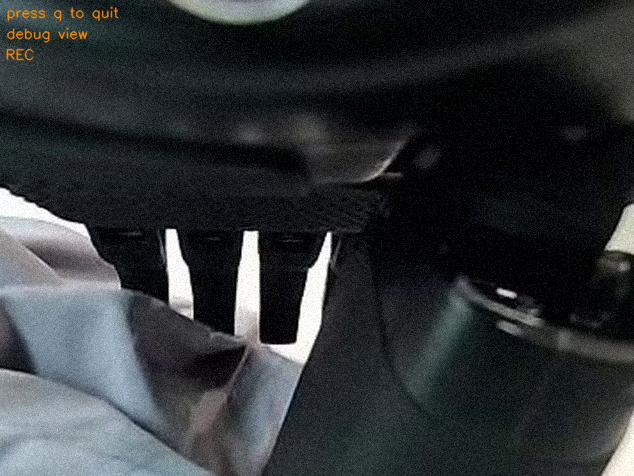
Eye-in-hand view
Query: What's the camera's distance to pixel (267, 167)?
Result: about 2.6 inches
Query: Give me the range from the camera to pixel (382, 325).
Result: about 2.6 inches
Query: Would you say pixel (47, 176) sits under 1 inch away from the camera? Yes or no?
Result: no
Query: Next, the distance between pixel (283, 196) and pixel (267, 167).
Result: about 0.5 inches
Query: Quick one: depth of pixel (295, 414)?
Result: about 3.0 inches
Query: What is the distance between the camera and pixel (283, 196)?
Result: about 3.1 inches
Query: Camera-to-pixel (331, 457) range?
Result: about 2.7 inches
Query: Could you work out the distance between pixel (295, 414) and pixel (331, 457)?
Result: about 0.4 inches
